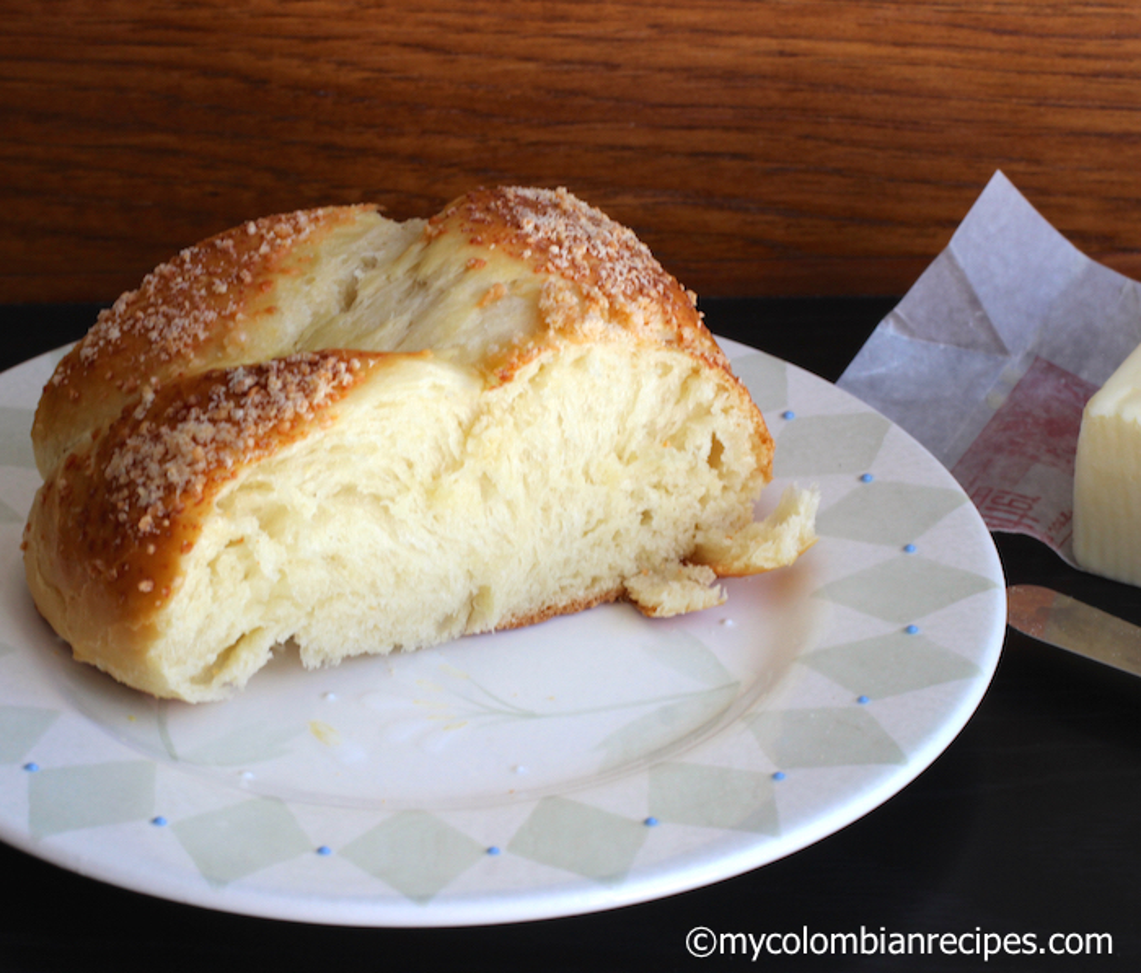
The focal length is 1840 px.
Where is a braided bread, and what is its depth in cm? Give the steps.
Location: (390, 444)
Edge pixels: (38, 496), (748, 398)
Apparent size = √((748 − 38)² + (496 − 398)²) = 717 px
Physical size ≈ 12.7 cm
Distance = focal length × physical size ÷ apparent size = 1840 × 12.7 ÷ 717 = 32.6 cm
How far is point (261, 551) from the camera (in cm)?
31.2
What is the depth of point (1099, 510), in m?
0.361
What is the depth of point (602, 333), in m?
0.322
